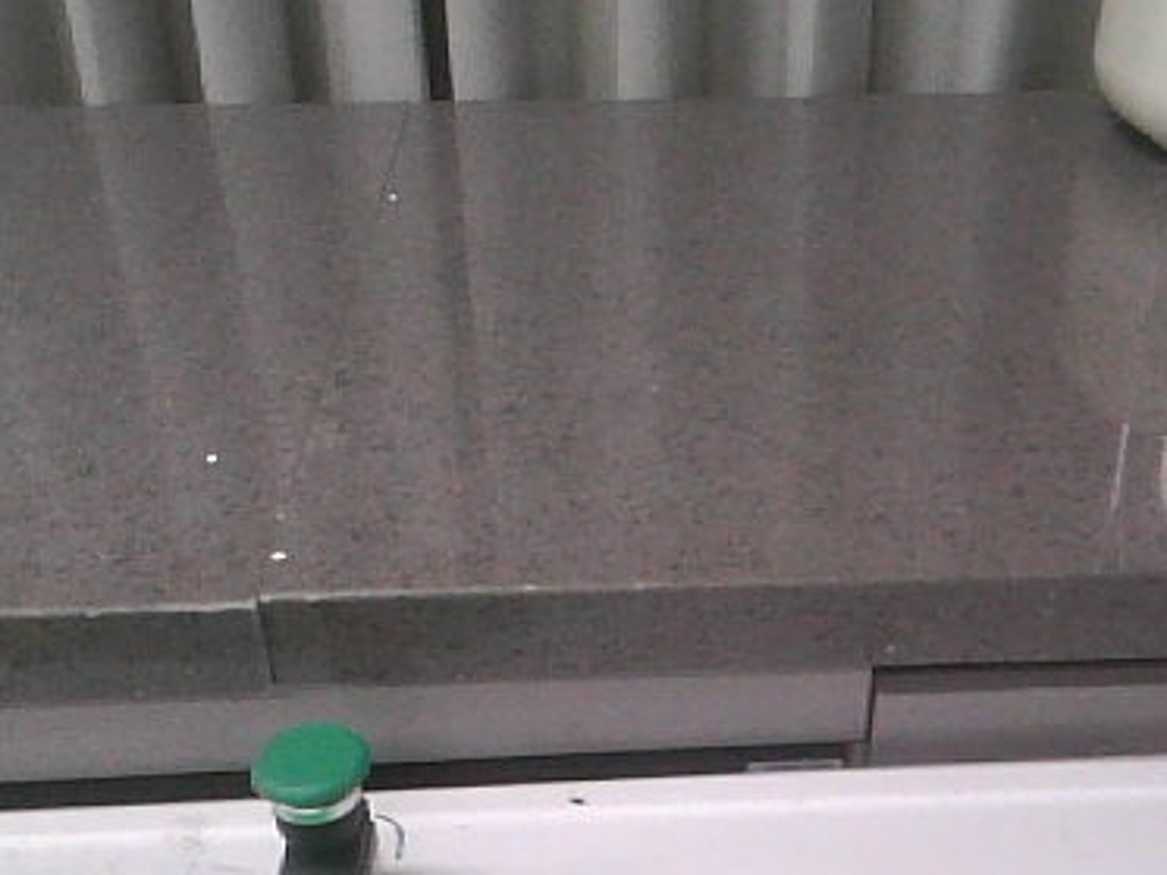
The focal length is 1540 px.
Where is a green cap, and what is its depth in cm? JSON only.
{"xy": [312, 766], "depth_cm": 50.7}
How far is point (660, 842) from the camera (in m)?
0.584
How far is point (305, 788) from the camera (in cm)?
49.9
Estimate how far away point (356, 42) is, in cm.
107.4
